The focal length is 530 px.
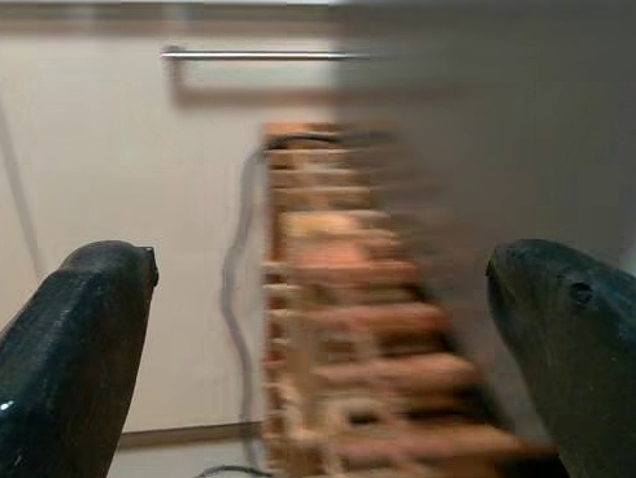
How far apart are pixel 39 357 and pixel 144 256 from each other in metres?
0.04

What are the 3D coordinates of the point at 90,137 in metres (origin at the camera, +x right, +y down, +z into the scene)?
(-0.266, -0.119, 0.587)

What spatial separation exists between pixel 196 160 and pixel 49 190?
18.4 centimetres

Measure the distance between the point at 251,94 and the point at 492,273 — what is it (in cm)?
53.0

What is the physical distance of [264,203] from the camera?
66.7 centimetres

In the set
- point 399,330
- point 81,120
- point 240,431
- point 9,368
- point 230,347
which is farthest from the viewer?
point 240,431

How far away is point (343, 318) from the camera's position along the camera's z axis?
344mm

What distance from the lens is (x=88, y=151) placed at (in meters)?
0.60

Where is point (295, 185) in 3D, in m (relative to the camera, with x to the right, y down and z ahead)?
(-0.024, -0.055, 0.526)

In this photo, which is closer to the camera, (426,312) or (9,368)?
(9,368)

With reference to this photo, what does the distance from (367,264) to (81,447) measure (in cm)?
32.9

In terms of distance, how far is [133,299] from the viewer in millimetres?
85

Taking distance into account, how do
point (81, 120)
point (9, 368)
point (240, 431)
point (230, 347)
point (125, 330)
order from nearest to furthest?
point (9, 368), point (125, 330), point (81, 120), point (230, 347), point (240, 431)

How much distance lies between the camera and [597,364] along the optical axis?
0.243 ft

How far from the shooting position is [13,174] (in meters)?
0.60

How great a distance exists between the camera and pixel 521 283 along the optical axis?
0.304 ft

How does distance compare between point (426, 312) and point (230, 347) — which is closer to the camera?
point (426, 312)

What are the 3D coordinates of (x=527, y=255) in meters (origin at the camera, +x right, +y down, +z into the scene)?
(0.036, 0.003, 0.092)

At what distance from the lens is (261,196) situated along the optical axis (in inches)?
26.05

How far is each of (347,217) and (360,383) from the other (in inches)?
6.83

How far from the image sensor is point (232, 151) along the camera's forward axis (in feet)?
2.05

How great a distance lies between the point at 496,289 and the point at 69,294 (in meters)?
0.08

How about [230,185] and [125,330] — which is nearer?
[125,330]
